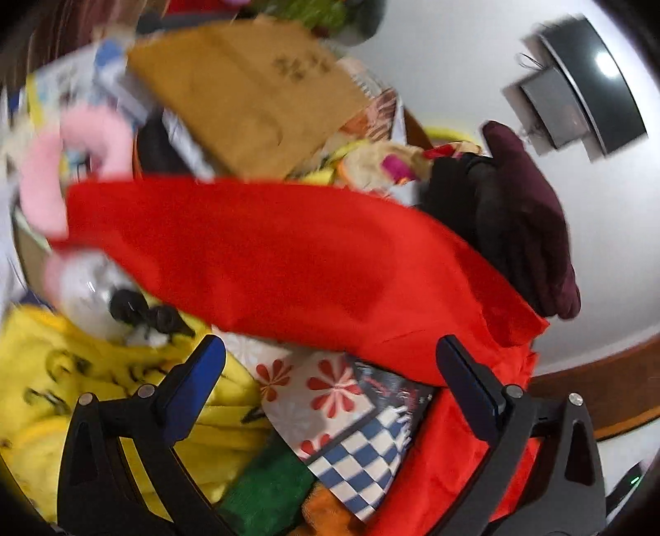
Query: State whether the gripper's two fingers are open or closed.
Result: Open
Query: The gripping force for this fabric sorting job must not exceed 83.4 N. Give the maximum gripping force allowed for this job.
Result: 83.4 N
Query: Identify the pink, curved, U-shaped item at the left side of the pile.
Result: It looks like a neck pillow
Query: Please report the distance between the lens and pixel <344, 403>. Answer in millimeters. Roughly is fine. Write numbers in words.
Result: One hundred forty-nine millimetres
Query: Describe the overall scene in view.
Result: A cluttered pile of colourful fabrics and soft items fills most of the view, with a long red cloth stretched across the middle. Two dark gripper fingers reach in from the bottom, and a pale wall with a dark rectangular panel is visible at the upper right.
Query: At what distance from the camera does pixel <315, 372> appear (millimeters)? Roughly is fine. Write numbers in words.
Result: One hundred fifty-five millimetres
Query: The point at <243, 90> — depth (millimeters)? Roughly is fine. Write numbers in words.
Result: Three hundred four millimetres
